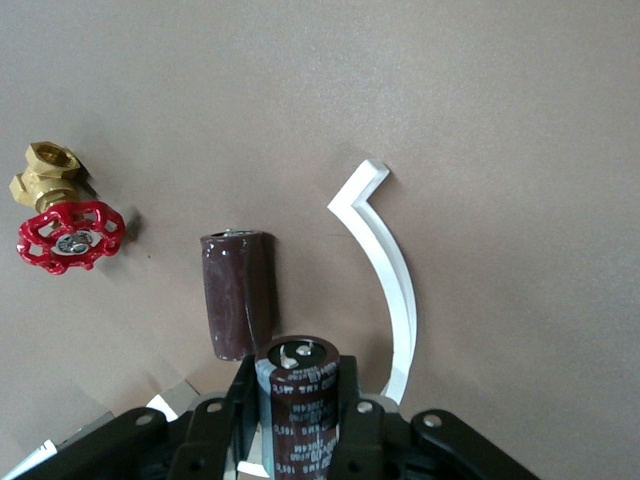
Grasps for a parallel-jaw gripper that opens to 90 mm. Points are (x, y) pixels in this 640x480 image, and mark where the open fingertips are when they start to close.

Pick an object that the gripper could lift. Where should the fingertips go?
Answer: [[55, 193], [116, 274]]

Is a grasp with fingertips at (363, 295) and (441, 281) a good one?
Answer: Yes

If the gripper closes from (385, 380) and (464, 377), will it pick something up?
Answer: No

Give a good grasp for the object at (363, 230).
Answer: [[363, 283], [433, 273]]

